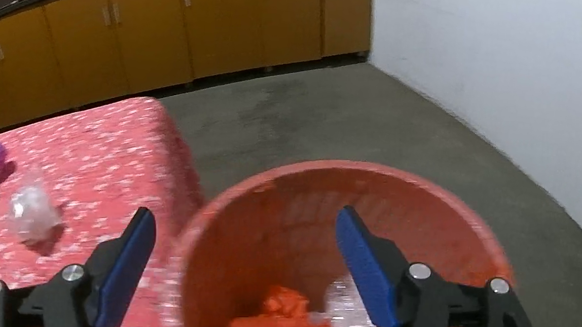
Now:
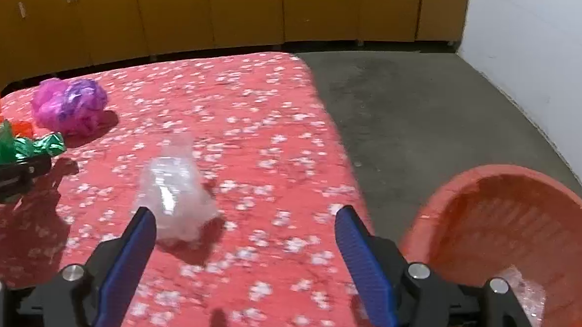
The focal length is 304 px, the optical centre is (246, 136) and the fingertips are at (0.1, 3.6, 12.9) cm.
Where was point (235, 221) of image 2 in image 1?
[71, 227]
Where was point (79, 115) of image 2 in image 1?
out of view
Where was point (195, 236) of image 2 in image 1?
[43, 237]
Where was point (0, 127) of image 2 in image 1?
out of view
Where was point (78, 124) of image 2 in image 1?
out of view
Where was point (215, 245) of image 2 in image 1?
[57, 243]
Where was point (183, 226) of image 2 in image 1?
[35, 230]
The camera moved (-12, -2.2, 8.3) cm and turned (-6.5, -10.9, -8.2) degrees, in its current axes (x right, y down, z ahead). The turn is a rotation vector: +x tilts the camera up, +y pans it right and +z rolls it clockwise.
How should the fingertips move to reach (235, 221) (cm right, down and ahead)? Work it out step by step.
Match in image 1: (71, 227)
Lens distortion: too large to triangulate
Estimated depth ≈ 20.2 cm
Right of the camera ≈ -0.8 cm
Down from the camera ≈ 5.9 cm
Offset = (right, down, depth) - fingertips = (-0.8, 5.9, 20.2) - (0.1, 3.6, 12.9) = (-0.9, 2.3, 7.3) cm
Is that point where the fingertips would close? no
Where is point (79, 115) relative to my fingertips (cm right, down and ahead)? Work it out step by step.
Match in image 1: out of view, so can't triangulate
Estimated depth ≈ 27.8 cm
Right of the camera ≈ -17.2 cm
Down from the camera ≈ -2.1 cm
Offset = (right, down, depth) - fingertips = (-17.2, -2.1, 27.8) - (0.1, 3.6, 12.9) = (-17.3, -5.7, 14.9) cm
Is that point where the fingertips would close? no
